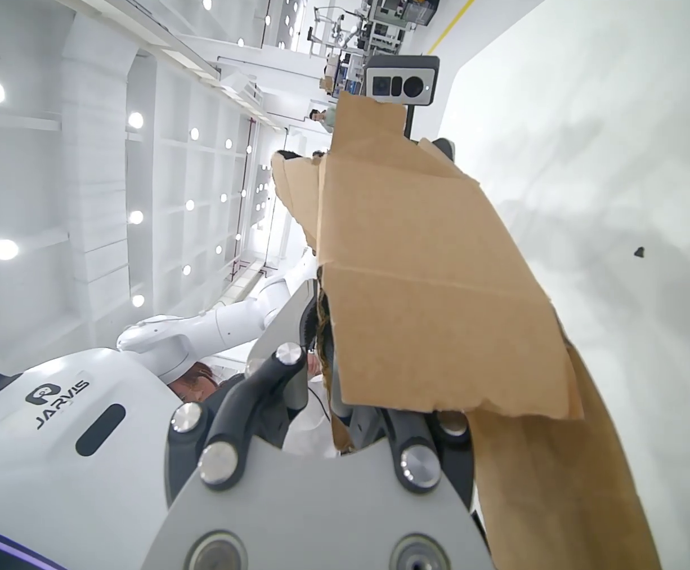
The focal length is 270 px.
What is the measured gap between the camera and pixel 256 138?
20.509ft

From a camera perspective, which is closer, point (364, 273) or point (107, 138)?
point (364, 273)

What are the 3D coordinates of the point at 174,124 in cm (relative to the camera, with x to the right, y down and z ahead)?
(-288.3, -271.2, 416.6)

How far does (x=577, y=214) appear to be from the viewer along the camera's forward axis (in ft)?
0.778

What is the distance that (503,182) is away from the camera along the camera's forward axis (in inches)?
13.69

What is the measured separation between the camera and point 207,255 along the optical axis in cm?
588.8

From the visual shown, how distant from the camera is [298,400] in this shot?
88mm

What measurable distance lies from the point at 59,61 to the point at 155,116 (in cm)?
128.1

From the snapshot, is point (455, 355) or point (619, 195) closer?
point (455, 355)

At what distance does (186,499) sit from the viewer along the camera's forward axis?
0.049 metres

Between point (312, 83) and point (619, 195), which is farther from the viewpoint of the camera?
point (312, 83)

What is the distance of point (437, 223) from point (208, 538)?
97 millimetres

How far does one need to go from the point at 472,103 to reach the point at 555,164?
273 mm

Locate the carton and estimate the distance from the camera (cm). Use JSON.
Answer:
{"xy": [430, 297], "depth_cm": 7.2}

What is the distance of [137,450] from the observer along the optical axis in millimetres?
303

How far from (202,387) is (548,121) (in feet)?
2.971

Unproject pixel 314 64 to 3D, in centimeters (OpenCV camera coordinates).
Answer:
(-49.5, -357.7, 407.8)

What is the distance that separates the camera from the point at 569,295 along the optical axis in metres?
0.236
